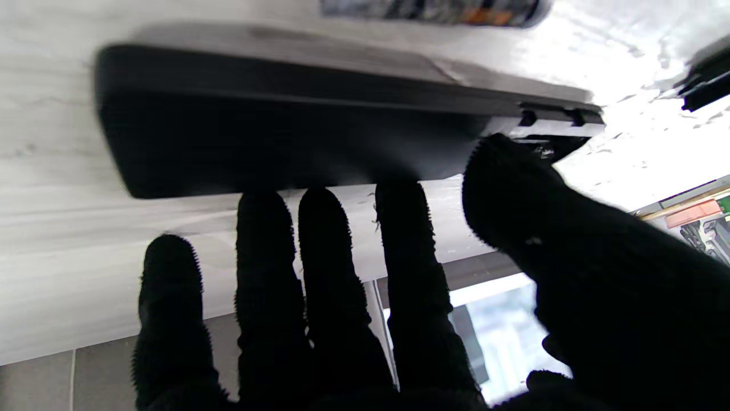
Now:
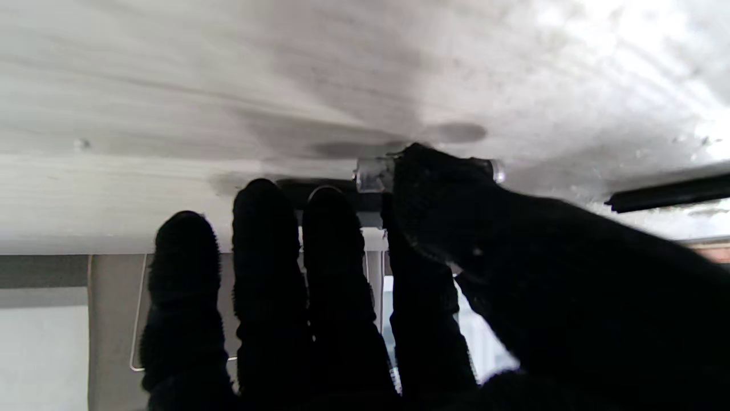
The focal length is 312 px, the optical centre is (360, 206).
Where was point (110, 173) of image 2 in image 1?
out of view
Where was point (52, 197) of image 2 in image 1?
out of view
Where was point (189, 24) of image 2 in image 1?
out of view
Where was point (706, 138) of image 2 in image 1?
out of view
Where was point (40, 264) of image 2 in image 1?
out of view
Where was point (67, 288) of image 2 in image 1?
out of view
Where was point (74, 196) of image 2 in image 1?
out of view
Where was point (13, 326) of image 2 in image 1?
out of view
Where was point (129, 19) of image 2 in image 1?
out of view
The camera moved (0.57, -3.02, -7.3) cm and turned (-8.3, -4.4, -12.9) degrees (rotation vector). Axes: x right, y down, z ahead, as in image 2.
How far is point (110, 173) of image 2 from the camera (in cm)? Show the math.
Same point in image 1: out of view, so can't triangulate
Depth ≈ 10.6 cm
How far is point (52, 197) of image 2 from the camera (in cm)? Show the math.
Same point in image 1: out of view, so can't triangulate
Depth ≈ 13.1 cm
